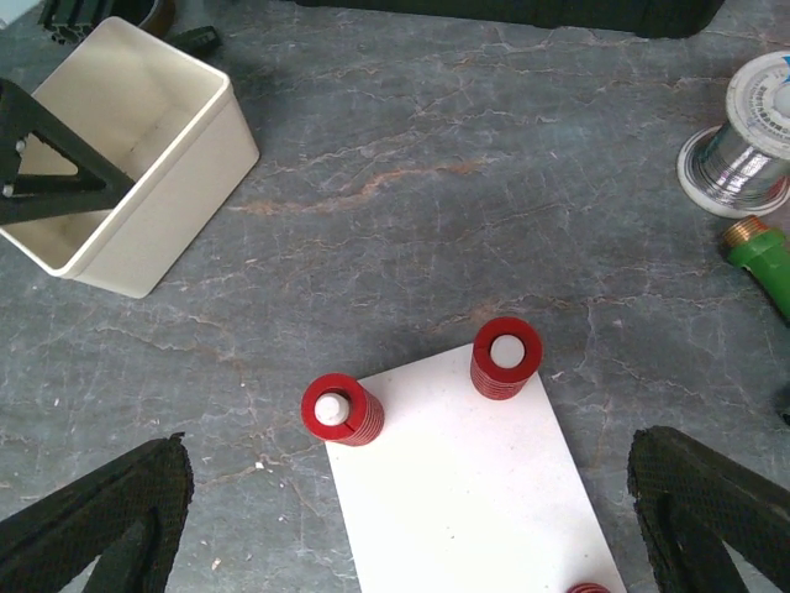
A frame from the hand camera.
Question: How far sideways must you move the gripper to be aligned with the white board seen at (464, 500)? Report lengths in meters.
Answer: 0.034 to the right

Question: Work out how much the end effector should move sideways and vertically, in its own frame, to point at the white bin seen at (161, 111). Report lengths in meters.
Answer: 0.175 to the left and 0.035 up

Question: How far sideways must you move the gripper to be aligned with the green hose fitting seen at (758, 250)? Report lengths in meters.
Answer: 0.190 to the right

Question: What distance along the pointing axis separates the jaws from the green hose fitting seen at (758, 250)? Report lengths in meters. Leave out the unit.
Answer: 0.167

